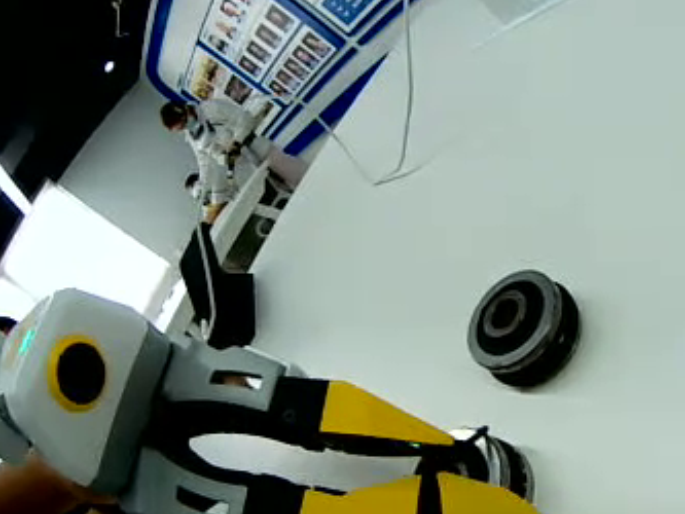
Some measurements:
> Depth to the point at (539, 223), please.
19.2 centimeters.
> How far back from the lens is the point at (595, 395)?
11.8 centimeters.
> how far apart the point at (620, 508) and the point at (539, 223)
13.7 centimeters.
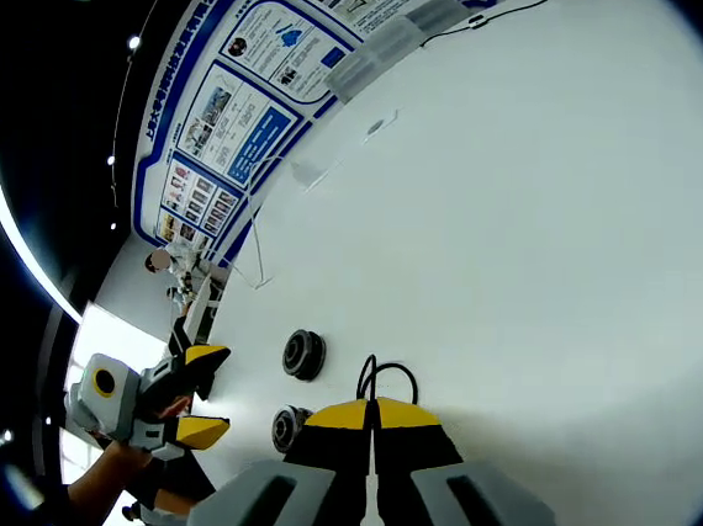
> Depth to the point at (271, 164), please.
238.6 centimeters.
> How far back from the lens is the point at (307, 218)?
42.5 centimeters.
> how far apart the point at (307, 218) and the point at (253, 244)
36.7 centimeters.
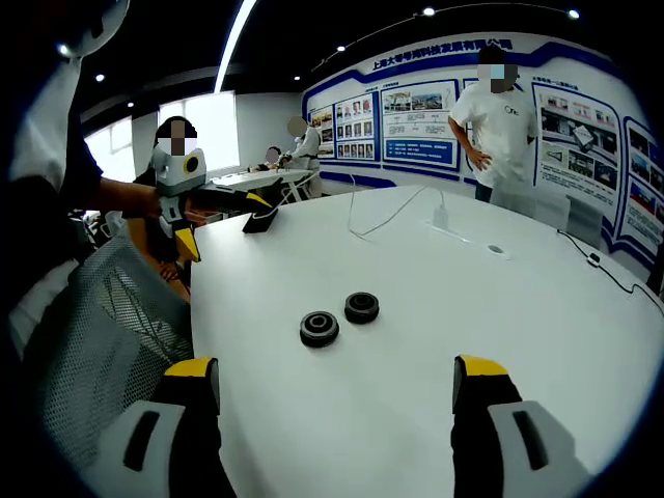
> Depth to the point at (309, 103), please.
346.2 centimeters.
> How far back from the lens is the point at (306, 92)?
343.8 centimeters.
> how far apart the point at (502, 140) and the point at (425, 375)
109.4 centimeters.
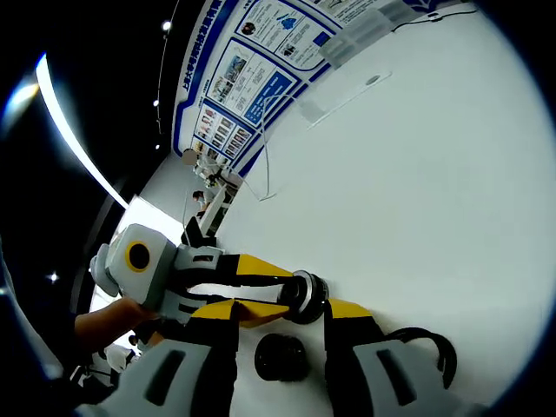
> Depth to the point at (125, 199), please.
297.7 centimeters.
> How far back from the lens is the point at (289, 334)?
13.2 centimeters.
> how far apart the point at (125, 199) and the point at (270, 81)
373.7 centimeters.
